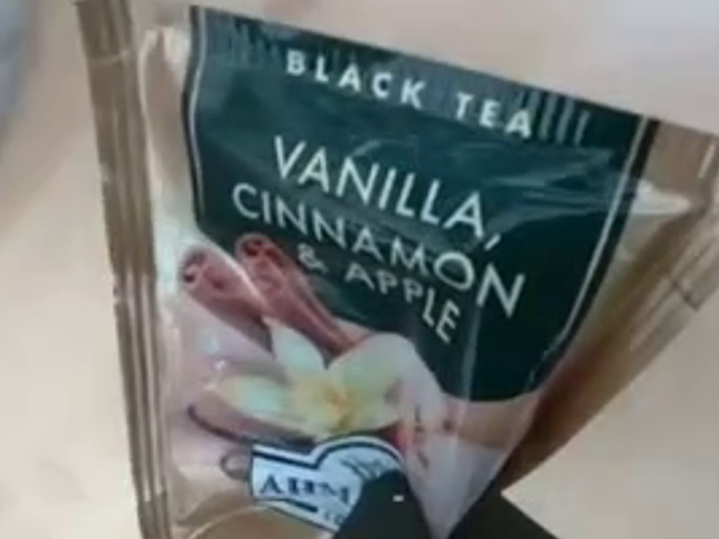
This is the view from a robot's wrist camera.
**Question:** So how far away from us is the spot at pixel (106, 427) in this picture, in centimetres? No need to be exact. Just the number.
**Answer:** 16

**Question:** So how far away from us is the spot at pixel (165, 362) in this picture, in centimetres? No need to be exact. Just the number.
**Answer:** 11

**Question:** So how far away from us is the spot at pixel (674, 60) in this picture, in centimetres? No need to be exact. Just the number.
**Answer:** 12

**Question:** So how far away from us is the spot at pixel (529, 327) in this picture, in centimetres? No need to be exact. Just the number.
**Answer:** 9

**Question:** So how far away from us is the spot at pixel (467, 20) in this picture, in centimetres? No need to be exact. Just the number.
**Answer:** 13

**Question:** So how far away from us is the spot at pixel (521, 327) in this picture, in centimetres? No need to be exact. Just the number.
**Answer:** 9

